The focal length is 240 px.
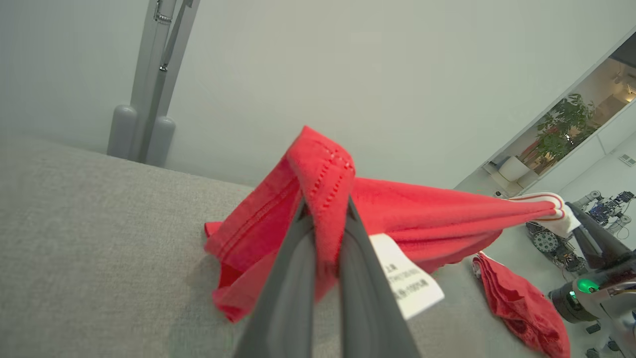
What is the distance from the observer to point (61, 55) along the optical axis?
1.156 ft

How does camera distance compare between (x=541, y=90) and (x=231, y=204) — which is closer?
(x=231, y=204)

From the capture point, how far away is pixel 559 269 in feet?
6.76

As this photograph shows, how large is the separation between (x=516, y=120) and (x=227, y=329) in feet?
2.88

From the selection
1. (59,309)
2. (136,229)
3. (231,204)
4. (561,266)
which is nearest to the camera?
(59,309)

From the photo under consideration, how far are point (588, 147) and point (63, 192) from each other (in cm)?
355.8

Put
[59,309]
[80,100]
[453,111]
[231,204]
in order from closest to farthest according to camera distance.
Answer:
[59,309], [231,204], [80,100], [453,111]

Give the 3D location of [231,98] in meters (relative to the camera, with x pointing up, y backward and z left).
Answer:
(0.141, -0.464, 0.164)

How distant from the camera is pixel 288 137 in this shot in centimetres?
55.7

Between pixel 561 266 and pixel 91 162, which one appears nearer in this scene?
pixel 91 162

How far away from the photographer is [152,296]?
165 mm

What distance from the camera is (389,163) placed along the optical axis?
70.5 cm

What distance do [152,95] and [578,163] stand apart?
3.57m

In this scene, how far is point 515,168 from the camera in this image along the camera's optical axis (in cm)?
362.8

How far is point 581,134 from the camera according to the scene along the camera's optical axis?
10.316 feet

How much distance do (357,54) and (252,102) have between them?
0.739 ft

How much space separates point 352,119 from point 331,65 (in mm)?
141

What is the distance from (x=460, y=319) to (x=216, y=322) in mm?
318

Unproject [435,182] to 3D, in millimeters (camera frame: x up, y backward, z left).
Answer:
(-34, -816, -397)

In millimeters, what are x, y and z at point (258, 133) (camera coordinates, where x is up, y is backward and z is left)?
(84, -531, 129)

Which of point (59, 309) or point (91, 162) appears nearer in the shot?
point (59, 309)

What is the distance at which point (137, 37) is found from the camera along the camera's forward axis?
1.185 ft

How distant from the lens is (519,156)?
12.008 feet
